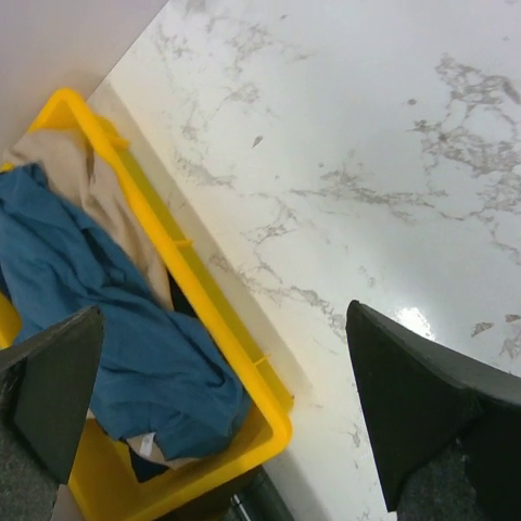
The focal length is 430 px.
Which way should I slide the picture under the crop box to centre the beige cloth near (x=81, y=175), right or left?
right

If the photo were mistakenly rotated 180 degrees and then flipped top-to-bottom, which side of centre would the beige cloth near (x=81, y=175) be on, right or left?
right

